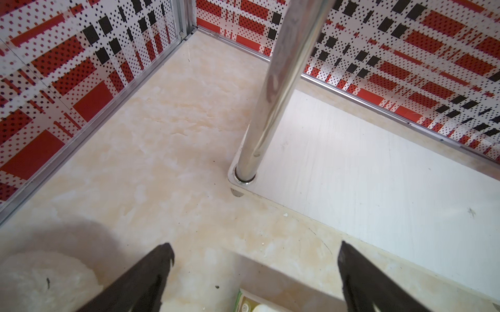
approach-axis distance from fingertips to the chrome leg seen at (304, 18): 2 cm
shift to point the fingers at the chrome leg seen at (304, 18): 2 cm to the right, then 10 cm up
lateral correction for the white plush toy seen at (47, 282): 17 cm to the left
distance from camera to the white plush toy seen at (47, 282): 15 cm
